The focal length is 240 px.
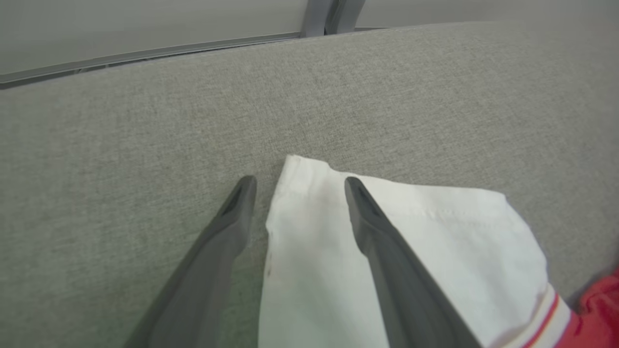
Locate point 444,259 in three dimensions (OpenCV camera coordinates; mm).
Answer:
(70, 49, 120)

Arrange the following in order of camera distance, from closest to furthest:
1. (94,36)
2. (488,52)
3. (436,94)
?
(436,94)
(488,52)
(94,36)

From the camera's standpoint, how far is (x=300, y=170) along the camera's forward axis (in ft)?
0.417

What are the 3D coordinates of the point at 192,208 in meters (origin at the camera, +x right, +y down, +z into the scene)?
(-0.057, 0.021, 0.115)

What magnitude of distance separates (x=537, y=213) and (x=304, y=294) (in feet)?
0.481

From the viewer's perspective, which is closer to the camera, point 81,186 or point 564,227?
point 81,186

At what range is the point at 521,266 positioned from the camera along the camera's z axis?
0.394 ft

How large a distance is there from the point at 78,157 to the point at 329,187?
132mm

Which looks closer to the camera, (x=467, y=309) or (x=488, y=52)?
(x=467, y=309)

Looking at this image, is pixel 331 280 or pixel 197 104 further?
pixel 197 104

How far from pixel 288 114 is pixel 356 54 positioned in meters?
0.069

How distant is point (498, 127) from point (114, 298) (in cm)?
23.5

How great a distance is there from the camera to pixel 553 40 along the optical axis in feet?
0.662

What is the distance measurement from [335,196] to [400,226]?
3.7 cm

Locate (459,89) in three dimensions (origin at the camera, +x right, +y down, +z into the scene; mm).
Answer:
(104, -52, 162)

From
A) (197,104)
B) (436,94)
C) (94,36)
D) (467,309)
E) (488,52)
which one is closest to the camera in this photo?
(467,309)

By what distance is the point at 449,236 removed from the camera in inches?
4.90

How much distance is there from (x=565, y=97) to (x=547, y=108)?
27 mm

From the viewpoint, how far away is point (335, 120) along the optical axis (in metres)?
0.141

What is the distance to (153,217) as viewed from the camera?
0.112 meters

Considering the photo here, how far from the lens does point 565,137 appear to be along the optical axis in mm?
160

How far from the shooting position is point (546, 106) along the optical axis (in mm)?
168

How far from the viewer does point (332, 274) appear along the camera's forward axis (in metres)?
0.113
